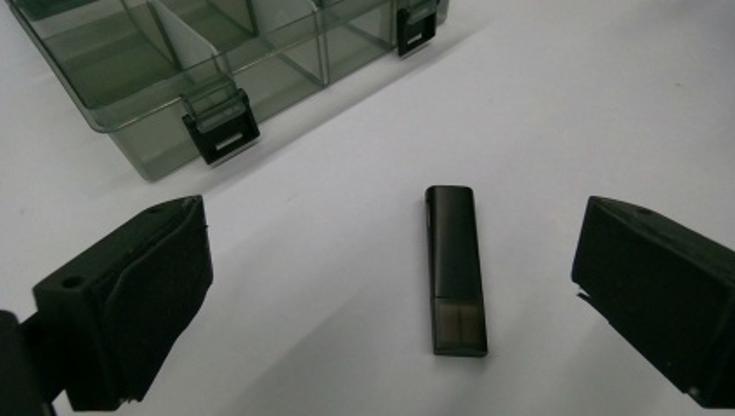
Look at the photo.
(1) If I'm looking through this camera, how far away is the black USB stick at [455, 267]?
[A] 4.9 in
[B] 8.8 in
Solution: A
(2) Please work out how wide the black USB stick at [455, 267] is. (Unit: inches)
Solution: 0.6 in
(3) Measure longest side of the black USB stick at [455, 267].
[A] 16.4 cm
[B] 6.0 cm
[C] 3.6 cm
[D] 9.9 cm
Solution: B
